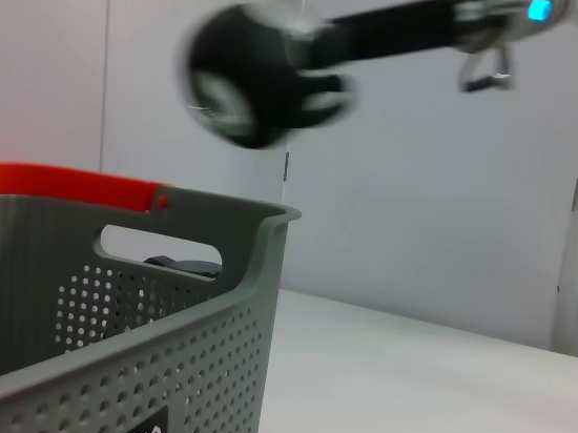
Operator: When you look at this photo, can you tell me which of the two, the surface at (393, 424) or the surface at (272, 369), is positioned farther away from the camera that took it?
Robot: The surface at (272, 369).
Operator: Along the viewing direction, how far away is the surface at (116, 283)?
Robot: Around 49.4 cm.
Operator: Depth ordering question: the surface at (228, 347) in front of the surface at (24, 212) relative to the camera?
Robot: Yes.
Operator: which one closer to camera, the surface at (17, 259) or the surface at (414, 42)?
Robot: The surface at (414, 42).
